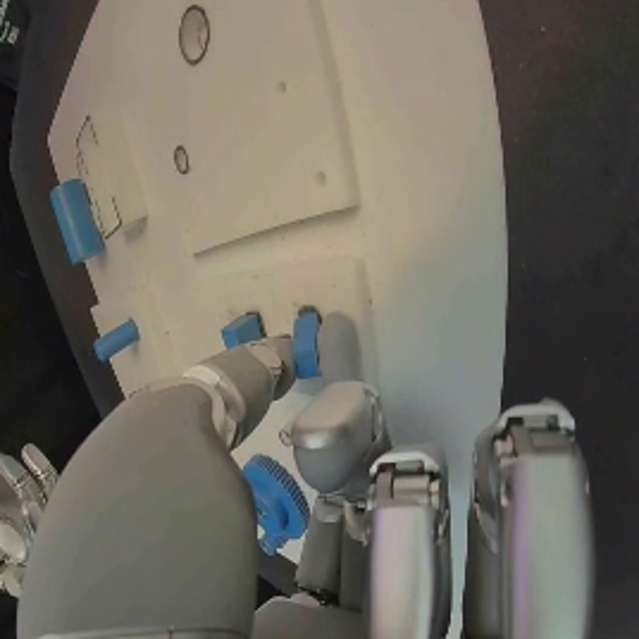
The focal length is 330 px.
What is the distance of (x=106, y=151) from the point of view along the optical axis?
0.590 feet

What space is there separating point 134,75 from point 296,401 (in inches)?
7.31

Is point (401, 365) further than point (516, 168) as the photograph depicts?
Yes

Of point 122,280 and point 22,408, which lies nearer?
point 122,280

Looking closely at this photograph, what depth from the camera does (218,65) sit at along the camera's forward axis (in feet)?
0.42

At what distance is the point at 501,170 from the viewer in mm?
94

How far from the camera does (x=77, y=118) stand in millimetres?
218

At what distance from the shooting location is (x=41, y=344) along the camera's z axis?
80.6 cm

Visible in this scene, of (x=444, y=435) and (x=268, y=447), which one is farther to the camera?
(x=268, y=447)

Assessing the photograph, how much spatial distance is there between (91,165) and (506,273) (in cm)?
25.8

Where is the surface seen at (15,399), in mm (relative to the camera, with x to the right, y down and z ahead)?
(-951, 141, 719)

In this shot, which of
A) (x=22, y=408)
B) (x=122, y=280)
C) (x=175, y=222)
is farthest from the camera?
(x=22, y=408)

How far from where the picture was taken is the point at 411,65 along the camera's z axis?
9.8 centimetres

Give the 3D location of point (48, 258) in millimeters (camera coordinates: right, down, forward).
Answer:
(-443, -109, 428)

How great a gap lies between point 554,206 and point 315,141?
0.08m

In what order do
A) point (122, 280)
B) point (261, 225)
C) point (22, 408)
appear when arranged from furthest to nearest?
point (22, 408) → point (122, 280) → point (261, 225)

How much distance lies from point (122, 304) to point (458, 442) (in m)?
0.27

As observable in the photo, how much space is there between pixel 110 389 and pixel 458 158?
51.9cm

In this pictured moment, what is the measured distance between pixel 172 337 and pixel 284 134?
0.551ft

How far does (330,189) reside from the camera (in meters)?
0.12

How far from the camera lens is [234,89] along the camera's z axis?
12.7 cm

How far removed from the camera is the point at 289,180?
0.420 ft

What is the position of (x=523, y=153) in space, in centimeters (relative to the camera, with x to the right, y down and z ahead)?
(6.3, -4.5, 8.9)
